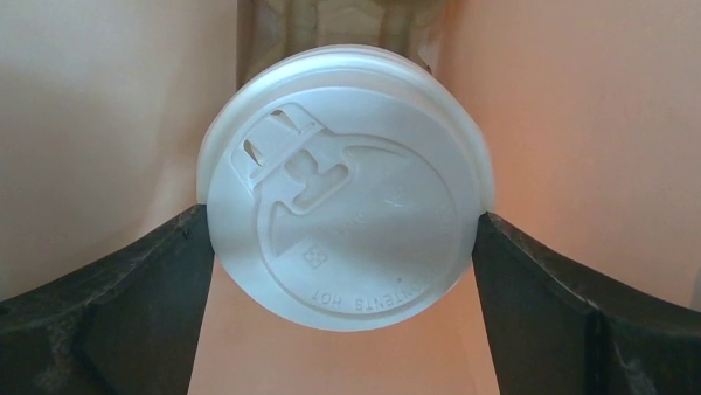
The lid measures 76 mm across.
